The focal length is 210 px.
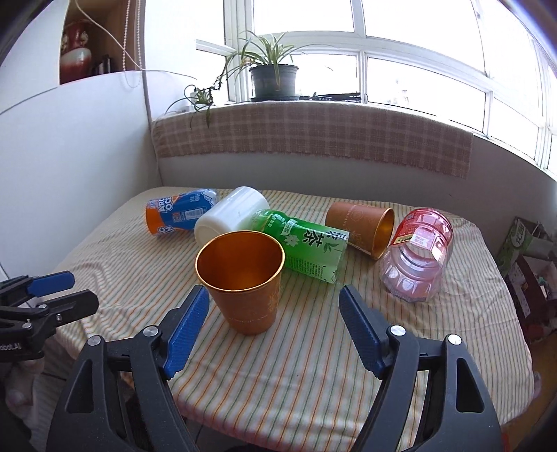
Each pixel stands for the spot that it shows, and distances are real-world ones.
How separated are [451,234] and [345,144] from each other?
0.328 metres

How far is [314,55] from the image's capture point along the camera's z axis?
874mm

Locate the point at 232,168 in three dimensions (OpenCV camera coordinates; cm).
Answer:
(-11.4, -17.3, 56.0)

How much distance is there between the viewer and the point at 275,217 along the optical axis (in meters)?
0.244

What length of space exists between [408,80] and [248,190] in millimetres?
1204

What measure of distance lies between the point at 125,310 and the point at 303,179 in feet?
1.519

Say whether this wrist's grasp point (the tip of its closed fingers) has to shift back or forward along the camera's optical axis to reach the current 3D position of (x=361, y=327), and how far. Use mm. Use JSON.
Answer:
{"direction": "back", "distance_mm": 51}

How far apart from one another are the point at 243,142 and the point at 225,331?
0.456m

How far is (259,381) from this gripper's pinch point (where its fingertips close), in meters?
0.094

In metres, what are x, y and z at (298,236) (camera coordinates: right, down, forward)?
(0.025, 0.005, 0.226)

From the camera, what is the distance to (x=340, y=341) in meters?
0.177

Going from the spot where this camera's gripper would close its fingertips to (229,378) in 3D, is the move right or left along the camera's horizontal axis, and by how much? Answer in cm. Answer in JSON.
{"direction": "left", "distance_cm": 4.0}

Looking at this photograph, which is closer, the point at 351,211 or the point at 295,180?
the point at 351,211

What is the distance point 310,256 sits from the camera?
8.54 inches

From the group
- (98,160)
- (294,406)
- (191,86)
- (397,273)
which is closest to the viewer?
(294,406)

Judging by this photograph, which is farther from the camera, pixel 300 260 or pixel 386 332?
pixel 300 260

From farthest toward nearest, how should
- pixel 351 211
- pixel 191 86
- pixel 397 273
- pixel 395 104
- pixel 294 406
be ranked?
1. pixel 395 104
2. pixel 191 86
3. pixel 351 211
4. pixel 397 273
5. pixel 294 406

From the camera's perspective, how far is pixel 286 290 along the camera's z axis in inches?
9.24

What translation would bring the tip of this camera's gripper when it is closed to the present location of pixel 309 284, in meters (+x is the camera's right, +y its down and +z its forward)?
(0.039, 0.024, 0.111)

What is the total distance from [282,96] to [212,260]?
50.7cm

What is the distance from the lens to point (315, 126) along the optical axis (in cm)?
44.0

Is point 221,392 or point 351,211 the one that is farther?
point 351,211

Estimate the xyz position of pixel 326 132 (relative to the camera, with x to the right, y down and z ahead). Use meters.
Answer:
(0.118, -0.225, 0.441)

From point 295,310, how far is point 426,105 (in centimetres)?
131.8

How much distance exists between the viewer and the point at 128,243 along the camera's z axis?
12.59 inches

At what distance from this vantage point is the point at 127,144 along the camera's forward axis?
1.605 feet

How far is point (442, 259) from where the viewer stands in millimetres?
163
